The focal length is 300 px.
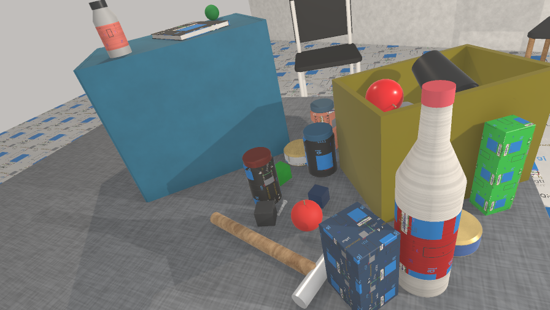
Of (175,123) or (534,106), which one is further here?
(175,123)

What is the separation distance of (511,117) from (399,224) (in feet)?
0.863

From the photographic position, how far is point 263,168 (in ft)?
1.946

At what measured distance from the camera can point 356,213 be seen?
408mm

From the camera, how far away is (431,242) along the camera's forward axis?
0.363m

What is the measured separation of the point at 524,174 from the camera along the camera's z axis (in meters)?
0.559

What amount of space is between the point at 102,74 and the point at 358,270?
1.916ft

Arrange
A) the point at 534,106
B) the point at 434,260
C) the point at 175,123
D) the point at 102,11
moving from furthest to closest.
the point at 175,123 > the point at 102,11 > the point at 534,106 > the point at 434,260

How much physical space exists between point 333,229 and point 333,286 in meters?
0.123

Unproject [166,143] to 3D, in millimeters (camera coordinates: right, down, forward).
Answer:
(-254, -28, 699)

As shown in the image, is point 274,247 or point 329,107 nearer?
point 274,247

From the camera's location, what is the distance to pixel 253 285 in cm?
49.4

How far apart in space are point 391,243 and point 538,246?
0.905 ft

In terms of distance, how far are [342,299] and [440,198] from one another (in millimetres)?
220

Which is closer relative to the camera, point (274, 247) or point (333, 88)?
point (274, 247)

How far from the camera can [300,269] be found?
48.0cm

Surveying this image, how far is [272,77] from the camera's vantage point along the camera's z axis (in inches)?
28.14

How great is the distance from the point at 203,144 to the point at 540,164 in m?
1.625

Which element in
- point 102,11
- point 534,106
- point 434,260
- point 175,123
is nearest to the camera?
point 434,260

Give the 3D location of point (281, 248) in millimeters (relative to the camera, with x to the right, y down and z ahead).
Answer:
(11, 162, 514)

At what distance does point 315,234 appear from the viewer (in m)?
0.560

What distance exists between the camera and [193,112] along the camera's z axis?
2.255ft

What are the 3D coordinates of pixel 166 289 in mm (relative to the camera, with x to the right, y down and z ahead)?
(-189, 234, 520)
